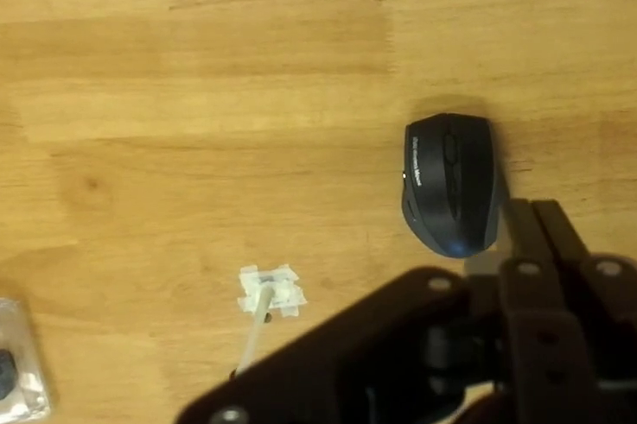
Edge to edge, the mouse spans 6.7 cm.
